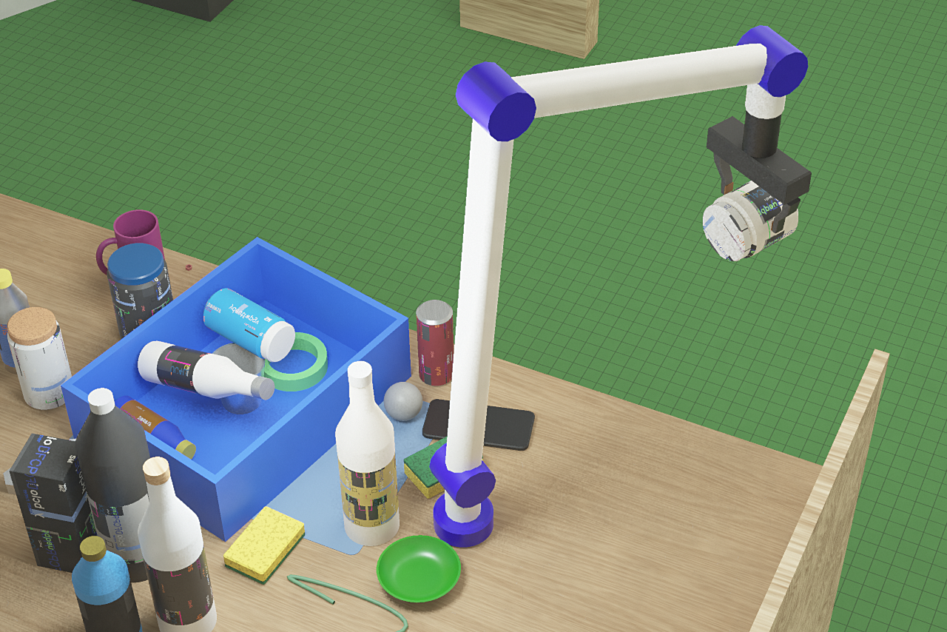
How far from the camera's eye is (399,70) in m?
4.420

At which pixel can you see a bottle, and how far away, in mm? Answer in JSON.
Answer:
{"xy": [199, 372], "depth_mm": 2348}

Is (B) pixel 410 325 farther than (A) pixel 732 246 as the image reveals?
Yes

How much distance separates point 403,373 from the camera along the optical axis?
250.3 cm

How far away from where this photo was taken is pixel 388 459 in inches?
86.33

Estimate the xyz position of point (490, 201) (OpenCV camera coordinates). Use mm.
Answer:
(20, -130, 1921)

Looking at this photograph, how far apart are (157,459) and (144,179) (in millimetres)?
2192

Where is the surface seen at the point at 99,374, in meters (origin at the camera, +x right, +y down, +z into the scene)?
(-0.531, 0.083, 2.393)

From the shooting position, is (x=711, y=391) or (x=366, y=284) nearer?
(x=711, y=391)

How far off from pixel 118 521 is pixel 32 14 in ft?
9.207

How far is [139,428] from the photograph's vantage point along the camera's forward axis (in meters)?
2.122

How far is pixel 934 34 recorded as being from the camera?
4.518m

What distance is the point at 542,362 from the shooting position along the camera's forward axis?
362.0 centimetres

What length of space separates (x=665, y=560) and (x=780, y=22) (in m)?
2.623

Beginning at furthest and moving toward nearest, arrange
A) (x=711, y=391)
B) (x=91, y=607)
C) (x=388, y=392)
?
(x=711, y=391)
(x=388, y=392)
(x=91, y=607)

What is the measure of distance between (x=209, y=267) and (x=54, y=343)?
36.8 centimetres

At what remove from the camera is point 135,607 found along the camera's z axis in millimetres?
2151

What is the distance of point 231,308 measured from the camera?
2.426m
